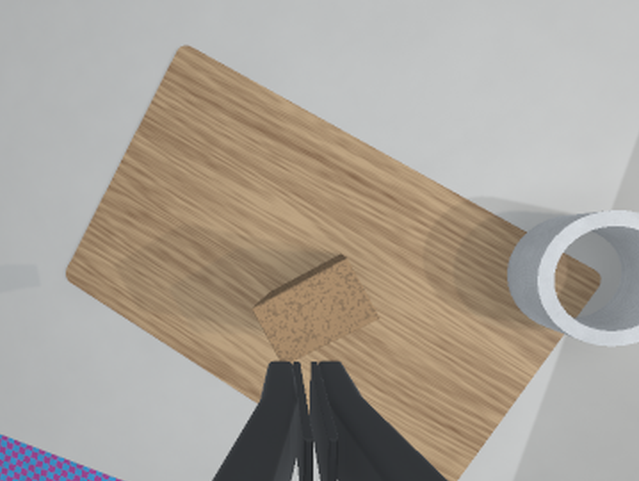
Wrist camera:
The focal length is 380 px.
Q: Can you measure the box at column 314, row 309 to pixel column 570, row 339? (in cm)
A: 23.8 cm
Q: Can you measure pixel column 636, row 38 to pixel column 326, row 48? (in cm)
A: 24.4 cm
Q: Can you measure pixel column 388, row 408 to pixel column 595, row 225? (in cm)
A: 21.7 cm
